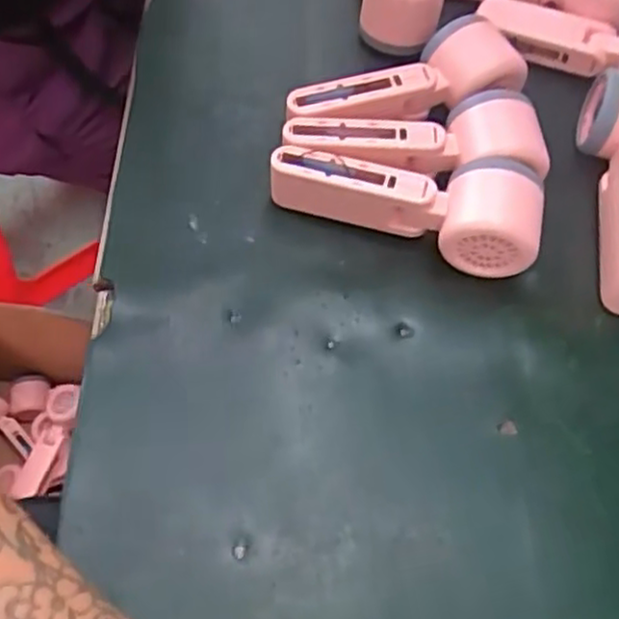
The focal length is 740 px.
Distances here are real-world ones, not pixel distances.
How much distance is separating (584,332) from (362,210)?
0.505 feet

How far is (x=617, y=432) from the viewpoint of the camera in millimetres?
436

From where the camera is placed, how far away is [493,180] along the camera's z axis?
43.9cm

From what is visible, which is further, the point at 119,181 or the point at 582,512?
the point at 119,181

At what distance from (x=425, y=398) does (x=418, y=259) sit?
0.09 m

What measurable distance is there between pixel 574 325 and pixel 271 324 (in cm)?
18.5

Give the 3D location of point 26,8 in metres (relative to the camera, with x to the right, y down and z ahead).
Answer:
(-0.280, -0.298, 0.697)

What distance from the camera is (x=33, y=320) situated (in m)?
0.98

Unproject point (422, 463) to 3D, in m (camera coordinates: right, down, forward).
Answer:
(0.061, 0.084, 0.415)

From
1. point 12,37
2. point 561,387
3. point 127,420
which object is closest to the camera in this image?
point 127,420

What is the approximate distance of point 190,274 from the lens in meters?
0.46

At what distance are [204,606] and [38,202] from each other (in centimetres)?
108.5

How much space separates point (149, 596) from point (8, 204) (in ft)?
3.66

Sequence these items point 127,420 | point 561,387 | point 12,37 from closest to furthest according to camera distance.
1. point 127,420
2. point 561,387
3. point 12,37

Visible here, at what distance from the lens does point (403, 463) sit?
0.41 m

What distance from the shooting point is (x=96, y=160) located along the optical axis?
785 millimetres

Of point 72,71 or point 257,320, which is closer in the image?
point 257,320

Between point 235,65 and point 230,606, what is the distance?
330 millimetres

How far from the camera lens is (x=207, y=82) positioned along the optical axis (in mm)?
460

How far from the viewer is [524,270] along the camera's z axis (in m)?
0.46

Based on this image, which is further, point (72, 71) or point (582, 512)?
point (72, 71)

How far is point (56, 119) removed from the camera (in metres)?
0.75

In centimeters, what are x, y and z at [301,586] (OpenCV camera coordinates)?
(-0.4, 14.0, 38.6)
